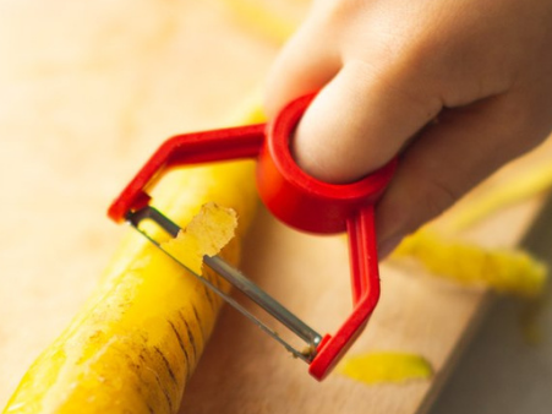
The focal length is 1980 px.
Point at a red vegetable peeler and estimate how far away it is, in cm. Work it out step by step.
Pixel: (288, 208)
Endpoints: (171, 137), (372, 306)
Span in the image = √((372 − 171)² + (306 − 137)²) = 263 px
Real span ≈ 6.4 cm
Distance = focal length × real span ÷ span in the image = 1980 × 6.4 ÷ 263 = 48.2 cm
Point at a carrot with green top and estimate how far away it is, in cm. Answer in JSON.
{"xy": [102, 404], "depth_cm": 46.1}
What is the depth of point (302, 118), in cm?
48.6
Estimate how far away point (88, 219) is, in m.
0.552
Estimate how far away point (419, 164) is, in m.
0.497
